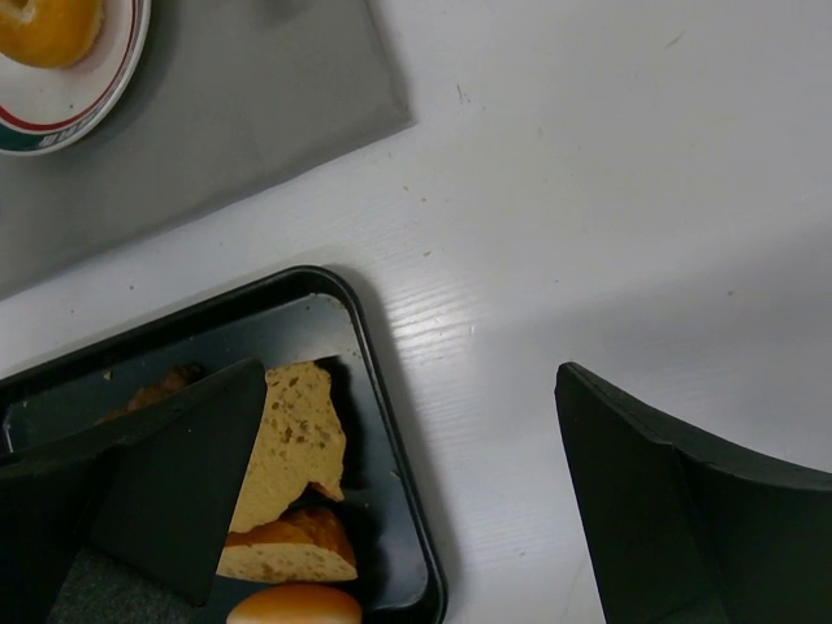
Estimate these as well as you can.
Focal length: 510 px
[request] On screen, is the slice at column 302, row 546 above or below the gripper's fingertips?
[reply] below
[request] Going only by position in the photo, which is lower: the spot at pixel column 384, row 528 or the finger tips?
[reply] the spot at pixel column 384, row 528
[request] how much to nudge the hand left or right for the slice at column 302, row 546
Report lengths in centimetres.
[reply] left: 6.5 cm
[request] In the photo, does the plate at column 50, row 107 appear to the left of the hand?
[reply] yes
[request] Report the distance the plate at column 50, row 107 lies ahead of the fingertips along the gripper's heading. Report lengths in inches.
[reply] 10.7 in
